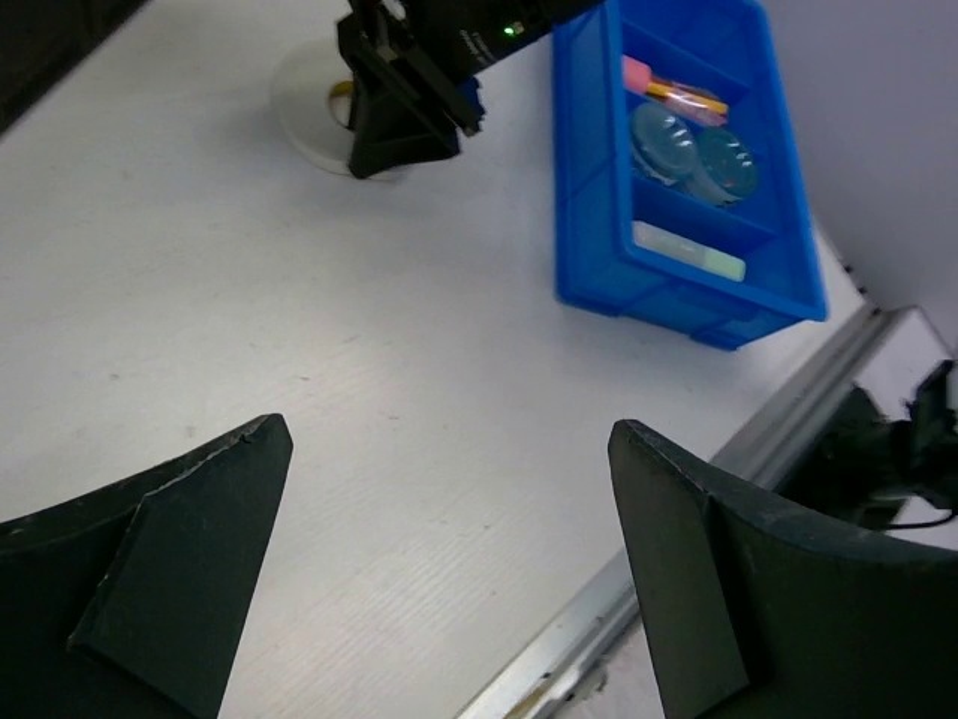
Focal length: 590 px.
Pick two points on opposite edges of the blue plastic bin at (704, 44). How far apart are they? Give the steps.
Physical span: about 21.0 cm
Edge pixels: (556, 177), (800, 172)
Apparent span = sqrt((800 - 556)^2 + (177 - 172)^2) = 244 px
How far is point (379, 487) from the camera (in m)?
0.336
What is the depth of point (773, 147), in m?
0.512
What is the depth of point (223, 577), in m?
0.114
